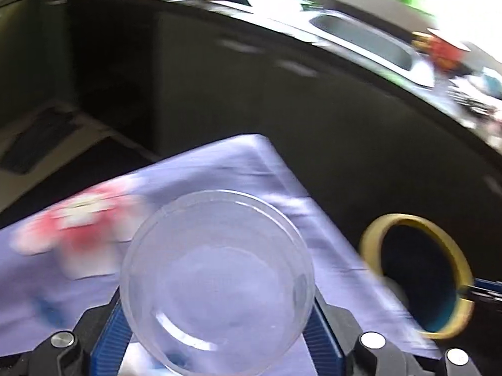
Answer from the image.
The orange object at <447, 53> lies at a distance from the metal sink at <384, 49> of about 238 millimetres.
